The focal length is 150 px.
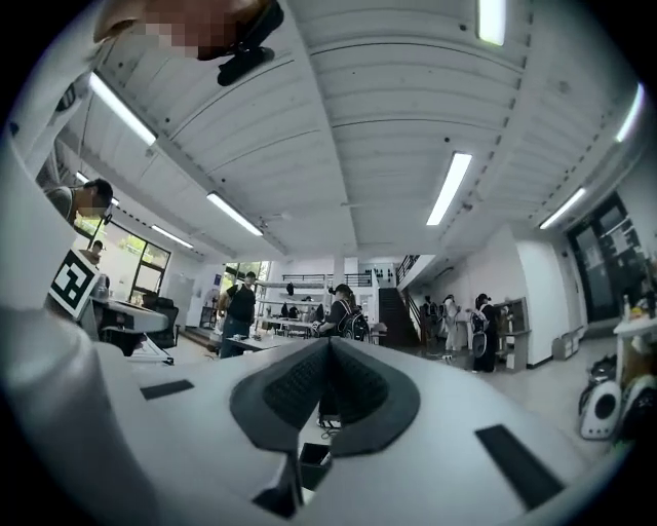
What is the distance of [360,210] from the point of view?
246.3cm

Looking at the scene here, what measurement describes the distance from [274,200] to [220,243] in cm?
278.2

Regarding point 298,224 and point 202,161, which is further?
point 298,224

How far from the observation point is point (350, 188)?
2.061 m

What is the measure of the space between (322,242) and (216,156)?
2615 mm

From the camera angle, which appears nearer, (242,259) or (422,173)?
(422,173)

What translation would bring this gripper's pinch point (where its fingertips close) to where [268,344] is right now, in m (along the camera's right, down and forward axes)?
(-0.962, 1.226, 2.024)

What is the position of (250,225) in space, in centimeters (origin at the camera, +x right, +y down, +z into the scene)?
(-131.4, -59.3, 233.8)

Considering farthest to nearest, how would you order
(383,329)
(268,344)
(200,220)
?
(383,329) → (200,220) → (268,344)

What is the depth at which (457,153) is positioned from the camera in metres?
0.993

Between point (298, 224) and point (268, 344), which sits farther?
point (298, 224)

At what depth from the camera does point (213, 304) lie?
4691 mm

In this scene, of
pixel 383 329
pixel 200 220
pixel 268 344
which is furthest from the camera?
pixel 383 329

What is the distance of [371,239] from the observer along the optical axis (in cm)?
333.0

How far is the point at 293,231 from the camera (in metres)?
3.187

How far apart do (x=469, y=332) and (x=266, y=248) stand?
220.36 inches

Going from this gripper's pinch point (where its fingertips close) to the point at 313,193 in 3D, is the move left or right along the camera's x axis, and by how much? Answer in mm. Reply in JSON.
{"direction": "left", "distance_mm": 256}

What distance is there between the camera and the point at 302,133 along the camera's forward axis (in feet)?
4.395

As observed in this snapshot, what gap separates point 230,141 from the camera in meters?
1.337

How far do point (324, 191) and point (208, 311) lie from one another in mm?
5600

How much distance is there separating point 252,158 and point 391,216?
2293mm

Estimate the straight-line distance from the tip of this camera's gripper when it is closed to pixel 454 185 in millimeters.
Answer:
1984

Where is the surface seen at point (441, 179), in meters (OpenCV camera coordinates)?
(1.487, -1.109, 1.681)

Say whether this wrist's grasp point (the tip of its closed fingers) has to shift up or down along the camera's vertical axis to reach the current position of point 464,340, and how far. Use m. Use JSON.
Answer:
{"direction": "down", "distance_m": 1.951}

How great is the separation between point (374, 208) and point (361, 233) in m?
0.784

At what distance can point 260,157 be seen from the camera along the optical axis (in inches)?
63.06

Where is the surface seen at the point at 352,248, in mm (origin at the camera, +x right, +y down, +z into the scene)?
(489, -313, 3527)
